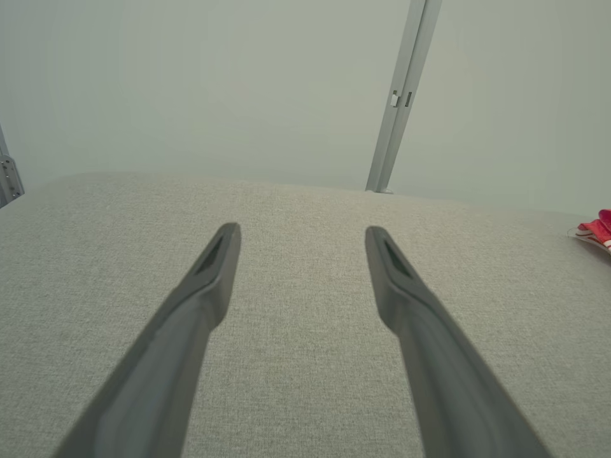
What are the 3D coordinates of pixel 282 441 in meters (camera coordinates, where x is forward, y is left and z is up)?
(0.193, 0.014, -0.133)

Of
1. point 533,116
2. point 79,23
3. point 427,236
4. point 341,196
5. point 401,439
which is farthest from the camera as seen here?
point 533,116

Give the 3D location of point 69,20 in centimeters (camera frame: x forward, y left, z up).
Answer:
(57.5, 48.4, 42.9)

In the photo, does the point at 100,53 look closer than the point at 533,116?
Yes

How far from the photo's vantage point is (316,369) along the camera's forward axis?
232 millimetres

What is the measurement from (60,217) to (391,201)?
444mm

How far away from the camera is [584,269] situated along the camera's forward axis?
39.3 cm

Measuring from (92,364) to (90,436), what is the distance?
206 mm

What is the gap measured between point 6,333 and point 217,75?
61.2cm

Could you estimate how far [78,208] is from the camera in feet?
1.183

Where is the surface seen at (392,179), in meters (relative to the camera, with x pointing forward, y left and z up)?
(0.829, -0.231, 0.133)

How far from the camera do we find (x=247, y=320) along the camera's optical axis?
10.04 inches

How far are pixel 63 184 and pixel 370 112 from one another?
62.6 centimetres

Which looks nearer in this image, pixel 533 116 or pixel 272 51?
pixel 272 51

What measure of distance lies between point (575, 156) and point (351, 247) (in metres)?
0.853

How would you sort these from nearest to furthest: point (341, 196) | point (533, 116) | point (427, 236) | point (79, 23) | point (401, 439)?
point (401, 439), point (427, 236), point (341, 196), point (79, 23), point (533, 116)

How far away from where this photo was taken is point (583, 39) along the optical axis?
682 millimetres

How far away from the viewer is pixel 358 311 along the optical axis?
280 mm

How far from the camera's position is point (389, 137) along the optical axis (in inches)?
30.03

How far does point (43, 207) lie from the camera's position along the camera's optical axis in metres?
0.358

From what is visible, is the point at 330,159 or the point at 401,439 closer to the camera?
the point at 401,439

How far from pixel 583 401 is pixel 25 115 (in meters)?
1.045

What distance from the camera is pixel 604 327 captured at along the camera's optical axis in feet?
1.011
